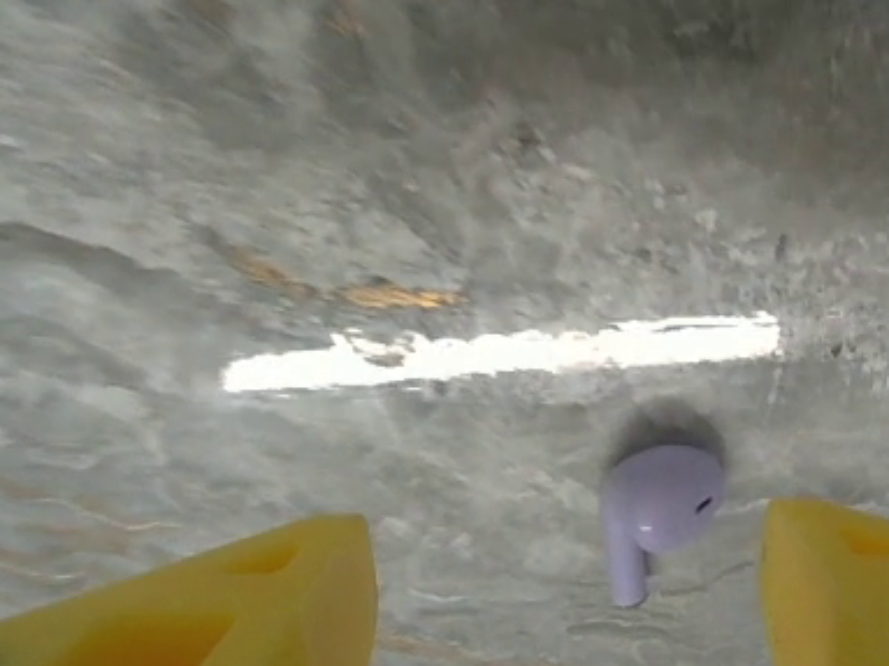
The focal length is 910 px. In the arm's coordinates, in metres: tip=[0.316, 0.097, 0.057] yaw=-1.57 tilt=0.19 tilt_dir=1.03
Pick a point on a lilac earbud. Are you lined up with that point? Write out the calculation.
Lilac earbud: pixel (662, 493)
Going straight down, the gripper lands at: (611, 352)
Error right in the picture ≈ 0.008 m
Error up in the picture ≈ -0.019 m
Picture right, in the arm's axes = (cos(yaw), sin(yaw)) = (cos(-1.57), sin(-1.57)) = (0.001, -1.000)
Picture up, in the arm's axes = (-sin(yaw), cos(yaw)) = (1.000, 0.001)
Move = error right × picture right + error up × picture up = 0.008 × (0.001, -1.000) + (-0.019) × (1.000, 0.001) = (-0.019, -0.008) m
New position = tip + move = (0.316, 0.097) + (-0.019, -0.008) = (0.297, 0.089) m
Distance to move = √((-0.019)² + (-0.008)²) = 0.021 m
Lined up (within 0.02 m)? 0.021 ≥ 0.02, so no
